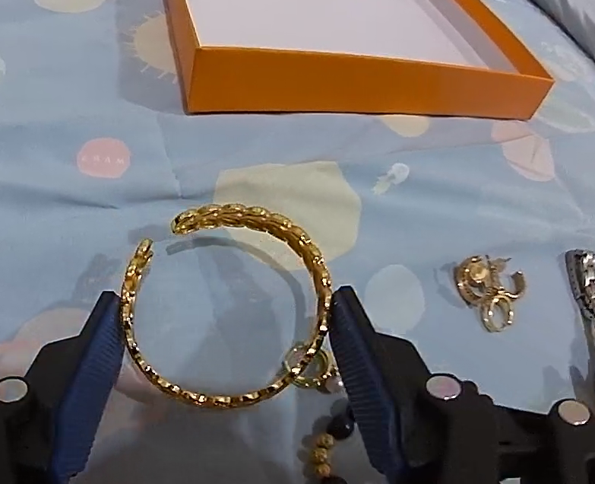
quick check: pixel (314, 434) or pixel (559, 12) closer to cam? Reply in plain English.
Pretty sure it's pixel (314, 434).
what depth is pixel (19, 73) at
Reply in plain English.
Approximately 0.167 meters.
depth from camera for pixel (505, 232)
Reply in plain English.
Around 0.194 meters.
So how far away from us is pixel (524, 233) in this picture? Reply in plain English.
Depth: 0.198 meters.
